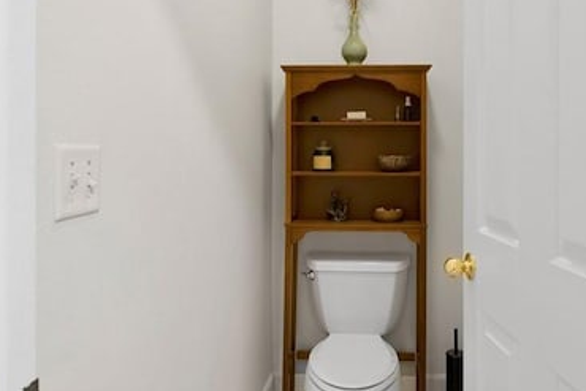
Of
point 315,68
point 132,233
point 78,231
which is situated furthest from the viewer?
point 315,68

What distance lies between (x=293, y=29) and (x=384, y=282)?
4.16 ft

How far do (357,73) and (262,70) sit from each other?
1.40 feet

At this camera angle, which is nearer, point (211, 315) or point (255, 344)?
point (211, 315)

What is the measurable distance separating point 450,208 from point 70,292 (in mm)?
1829

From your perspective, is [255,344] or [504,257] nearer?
[504,257]

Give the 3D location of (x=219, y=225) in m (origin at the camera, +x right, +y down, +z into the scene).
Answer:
(-0.22, 0.09, 1.65)

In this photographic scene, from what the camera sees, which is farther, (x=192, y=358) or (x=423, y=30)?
(x=423, y=30)

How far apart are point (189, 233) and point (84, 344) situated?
49 cm

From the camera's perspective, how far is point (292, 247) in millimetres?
2287

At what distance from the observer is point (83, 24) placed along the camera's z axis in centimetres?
87

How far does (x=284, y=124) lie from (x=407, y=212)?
73cm

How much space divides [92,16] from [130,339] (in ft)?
2.07

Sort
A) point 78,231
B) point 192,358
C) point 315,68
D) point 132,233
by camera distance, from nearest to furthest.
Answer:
point 78,231 → point 132,233 → point 192,358 → point 315,68

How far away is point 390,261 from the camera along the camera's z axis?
2.22 metres

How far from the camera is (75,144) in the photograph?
2.87 feet

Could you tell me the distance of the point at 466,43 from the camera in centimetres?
117

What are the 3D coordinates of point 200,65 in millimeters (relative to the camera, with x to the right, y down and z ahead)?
(-256, -369, 1441)

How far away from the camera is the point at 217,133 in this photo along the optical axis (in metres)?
1.62

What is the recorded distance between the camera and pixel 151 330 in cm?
118

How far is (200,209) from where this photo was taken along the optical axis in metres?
1.47

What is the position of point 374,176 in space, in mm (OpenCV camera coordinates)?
(383, -91, 2314)

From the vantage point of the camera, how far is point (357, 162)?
244 centimetres
